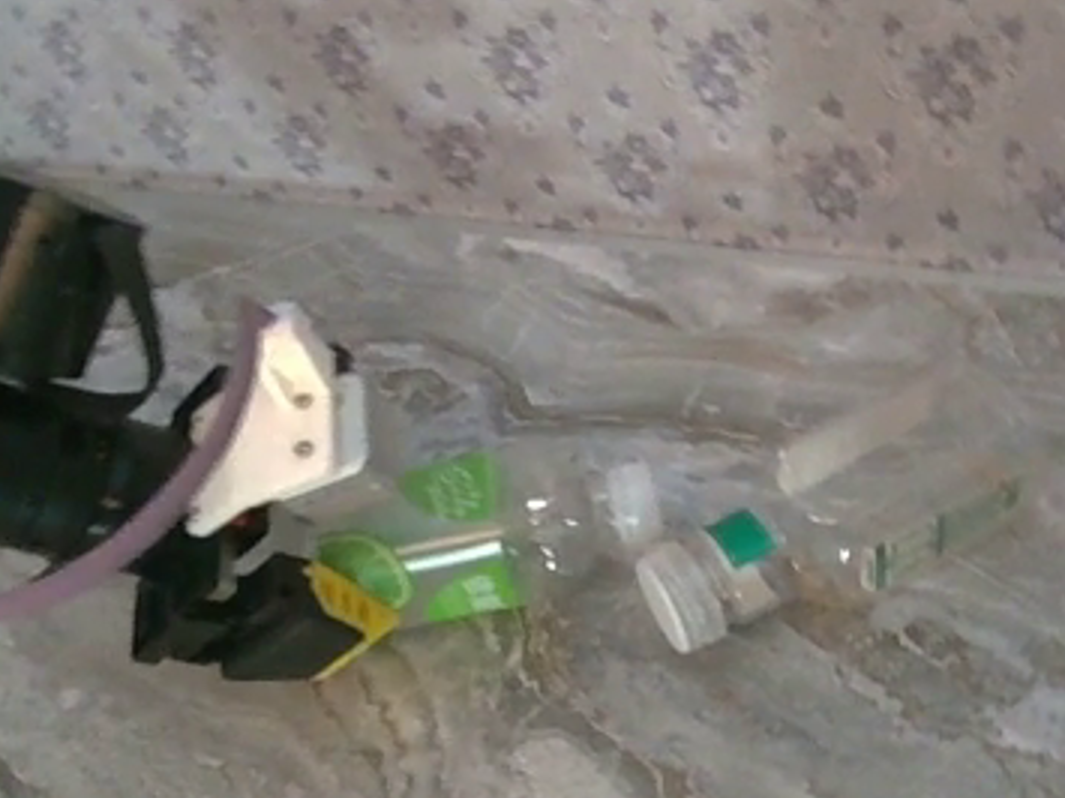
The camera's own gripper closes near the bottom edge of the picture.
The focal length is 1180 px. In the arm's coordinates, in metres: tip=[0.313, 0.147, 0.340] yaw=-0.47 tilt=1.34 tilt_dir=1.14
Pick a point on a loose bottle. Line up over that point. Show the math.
Loose bottle: at (766, 553)
Where the gripper would land: below the picture
Error right in the picture ≈ 0.036 m
Error up in the picture ≈ 0.239 m
Picture right, in the arm's axes = (cos(yaw), sin(yaw)) = (cos(-0.47), sin(-0.47)) = (0.892, -0.453)
Picture up, in the arm's axes = (-sin(yaw), cos(yaw)) = (0.453, 0.892)
Move = error right * picture right + error up * picture up = 0.036 * (0.892, -0.453) + 0.239 * (0.453, 0.892) = (0.140, 0.197) m
Target = tip + move = (0.313, 0.147) + (0.140, 0.197) = (0.453, 0.344) m
Length of the move = sqrt(0.140^2 + 0.197^2) = 0.242 m
Lined up before moving (within 0.02 m)? 0.242 >= 0.02, so no
